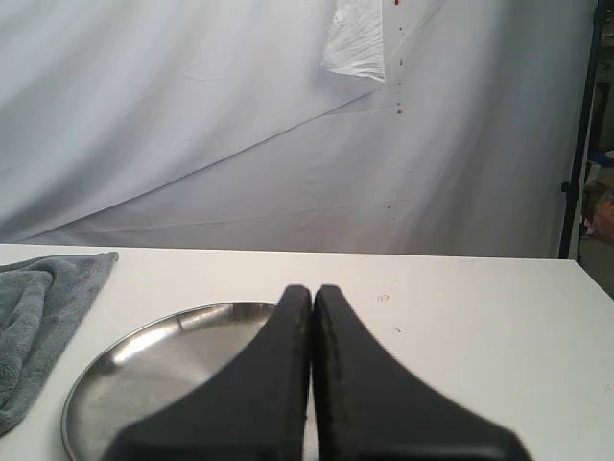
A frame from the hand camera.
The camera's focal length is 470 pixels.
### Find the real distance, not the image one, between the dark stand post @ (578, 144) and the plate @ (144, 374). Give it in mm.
1155 mm or so.

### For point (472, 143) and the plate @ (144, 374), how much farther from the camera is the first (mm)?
766 mm more distance.

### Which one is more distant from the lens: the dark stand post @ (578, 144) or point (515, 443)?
The farther one is the dark stand post @ (578, 144).

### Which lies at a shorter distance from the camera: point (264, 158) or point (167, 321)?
Looks like point (167, 321).

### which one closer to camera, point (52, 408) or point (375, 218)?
Point (52, 408).

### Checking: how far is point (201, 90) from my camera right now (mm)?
The camera is 1159 mm from point (201, 90).

